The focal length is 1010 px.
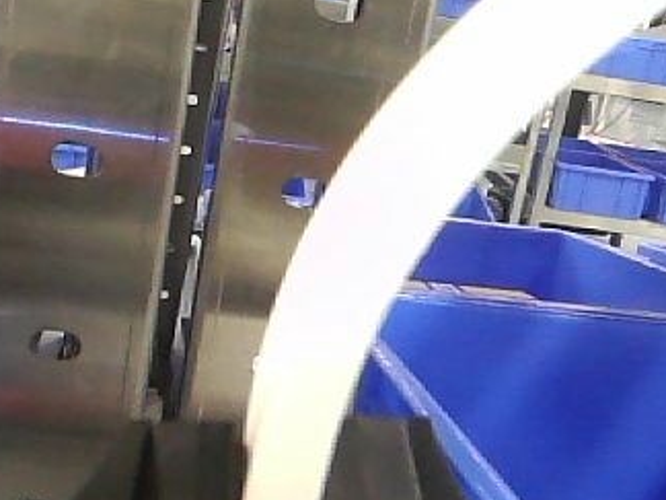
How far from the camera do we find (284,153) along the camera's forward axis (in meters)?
0.25

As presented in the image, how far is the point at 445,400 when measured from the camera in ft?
2.32

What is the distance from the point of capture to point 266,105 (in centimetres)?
24.6

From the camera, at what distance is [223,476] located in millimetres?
95

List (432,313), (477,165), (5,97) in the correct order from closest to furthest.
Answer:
(477,165) → (5,97) → (432,313)

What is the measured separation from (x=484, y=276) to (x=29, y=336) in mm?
971

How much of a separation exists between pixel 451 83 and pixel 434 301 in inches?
23.11

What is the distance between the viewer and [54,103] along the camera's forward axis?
9.03 inches

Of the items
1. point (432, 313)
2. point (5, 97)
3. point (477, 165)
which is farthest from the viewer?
point (432, 313)

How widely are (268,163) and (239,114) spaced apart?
0.01 metres

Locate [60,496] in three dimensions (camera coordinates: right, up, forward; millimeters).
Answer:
(-73, -66, 271)

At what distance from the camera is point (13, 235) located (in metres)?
0.24

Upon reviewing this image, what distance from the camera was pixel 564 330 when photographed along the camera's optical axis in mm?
686

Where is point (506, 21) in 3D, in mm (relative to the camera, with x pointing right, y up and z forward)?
(16, 21, 93)

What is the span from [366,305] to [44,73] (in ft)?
0.51

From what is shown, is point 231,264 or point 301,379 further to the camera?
point 231,264

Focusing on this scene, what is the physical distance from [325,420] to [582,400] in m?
0.64

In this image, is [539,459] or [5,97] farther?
[539,459]

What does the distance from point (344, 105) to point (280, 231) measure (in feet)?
0.12

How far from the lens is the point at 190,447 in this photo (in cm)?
9.8

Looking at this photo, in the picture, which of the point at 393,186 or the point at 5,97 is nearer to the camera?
the point at 393,186

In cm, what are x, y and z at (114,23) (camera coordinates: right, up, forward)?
(-5.0, 5.1, 22.6)

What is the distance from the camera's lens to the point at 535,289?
3.870ft
